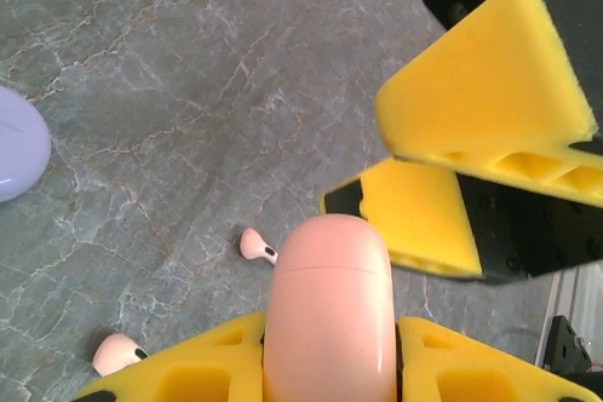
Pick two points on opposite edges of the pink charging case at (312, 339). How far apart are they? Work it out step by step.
Physical span ≈ 1.9 cm
Edge pixels: (265, 346), (395, 329)
Apparent span = sqrt((395 - 265)^2 + (346 - 329)^2) = 131 px
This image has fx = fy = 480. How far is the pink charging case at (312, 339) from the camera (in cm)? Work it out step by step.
Distance from the camera = focal length * physical span / apparent span = 480 * 1.9 / 131 = 7.0 cm
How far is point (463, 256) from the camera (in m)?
0.17
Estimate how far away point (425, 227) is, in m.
0.17
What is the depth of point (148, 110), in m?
0.25
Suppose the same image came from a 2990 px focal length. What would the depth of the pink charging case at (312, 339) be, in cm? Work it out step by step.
Distance from the camera = focal length * physical span / apparent span = 2990 * 1.9 / 131 = 43.4 cm
